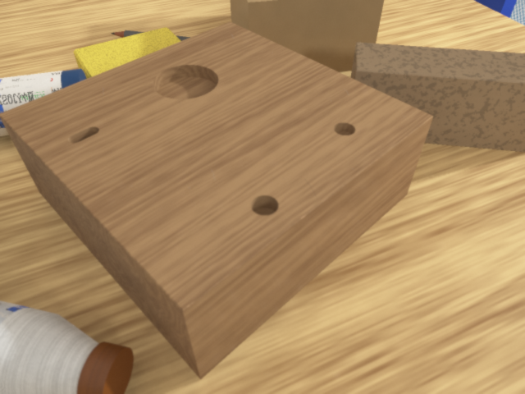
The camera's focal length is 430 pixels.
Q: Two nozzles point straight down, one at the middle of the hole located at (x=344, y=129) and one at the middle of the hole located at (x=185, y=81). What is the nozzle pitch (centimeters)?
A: ~12.2 centimeters
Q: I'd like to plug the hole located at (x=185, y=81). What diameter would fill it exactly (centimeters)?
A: ~4.7 centimeters
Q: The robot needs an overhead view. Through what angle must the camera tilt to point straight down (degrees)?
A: ~44°
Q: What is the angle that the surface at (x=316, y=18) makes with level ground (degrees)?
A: ~90°
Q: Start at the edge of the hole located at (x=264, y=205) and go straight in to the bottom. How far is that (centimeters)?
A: ~1.0 centimeters
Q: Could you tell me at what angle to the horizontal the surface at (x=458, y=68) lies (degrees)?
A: ~0°
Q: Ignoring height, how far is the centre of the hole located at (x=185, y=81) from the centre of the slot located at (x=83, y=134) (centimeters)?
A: ~8.4 centimeters
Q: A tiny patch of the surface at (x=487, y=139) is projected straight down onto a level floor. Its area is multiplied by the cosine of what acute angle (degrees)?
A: ~90°
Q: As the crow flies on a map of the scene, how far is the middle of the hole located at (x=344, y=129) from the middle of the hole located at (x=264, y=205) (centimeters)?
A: ~8.3 centimeters
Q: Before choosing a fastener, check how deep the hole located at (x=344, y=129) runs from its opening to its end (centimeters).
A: ~0.7 centimeters
